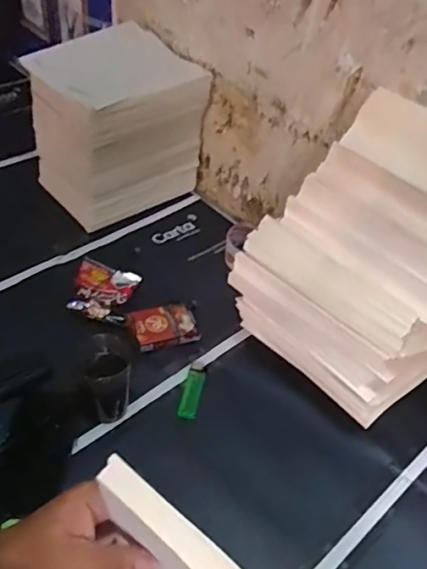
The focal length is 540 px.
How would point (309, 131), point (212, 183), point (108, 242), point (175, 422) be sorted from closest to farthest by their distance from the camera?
point (175, 422)
point (309, 131)
point (108, 242)
point (212, 183)

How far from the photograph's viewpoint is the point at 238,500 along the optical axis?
59.7cm

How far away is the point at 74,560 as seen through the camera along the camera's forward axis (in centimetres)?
36.3

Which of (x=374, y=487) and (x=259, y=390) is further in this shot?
(x=259, y=390)

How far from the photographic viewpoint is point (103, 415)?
2.117 feet

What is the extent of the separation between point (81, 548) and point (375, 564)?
0.329m

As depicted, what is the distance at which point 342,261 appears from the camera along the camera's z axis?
2.003 feet

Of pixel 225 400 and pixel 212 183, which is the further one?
pixel 212 183

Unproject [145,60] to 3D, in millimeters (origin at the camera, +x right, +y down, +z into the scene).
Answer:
(-110, -360, 906)

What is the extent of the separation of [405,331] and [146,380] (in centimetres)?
32.9

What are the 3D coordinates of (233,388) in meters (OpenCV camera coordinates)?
(0.027, 0.138, 0.695)

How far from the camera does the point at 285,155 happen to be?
82.2 cm

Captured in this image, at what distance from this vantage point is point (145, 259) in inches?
34.16

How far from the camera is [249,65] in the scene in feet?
2.671

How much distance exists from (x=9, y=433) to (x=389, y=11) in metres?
0.646

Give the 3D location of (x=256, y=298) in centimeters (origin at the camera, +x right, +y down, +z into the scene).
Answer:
(5.4, 1.9, 67.1)

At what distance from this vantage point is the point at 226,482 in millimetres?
613

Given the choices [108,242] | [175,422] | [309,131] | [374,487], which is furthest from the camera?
[108,242]

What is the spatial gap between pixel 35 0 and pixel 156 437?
3.439 feet

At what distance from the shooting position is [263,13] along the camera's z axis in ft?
2.484

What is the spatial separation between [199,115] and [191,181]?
124mm

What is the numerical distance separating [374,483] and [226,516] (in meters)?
0.174

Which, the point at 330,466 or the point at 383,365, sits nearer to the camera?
the point at 383,365
